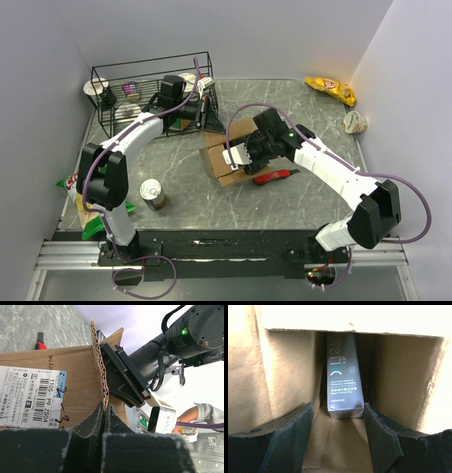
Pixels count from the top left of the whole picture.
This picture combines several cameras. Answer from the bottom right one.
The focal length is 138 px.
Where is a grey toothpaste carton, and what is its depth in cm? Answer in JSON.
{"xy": [342, 382], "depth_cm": 16.3}
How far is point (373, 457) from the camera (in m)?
0.103
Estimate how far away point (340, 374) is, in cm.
16.7
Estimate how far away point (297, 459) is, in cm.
10.1
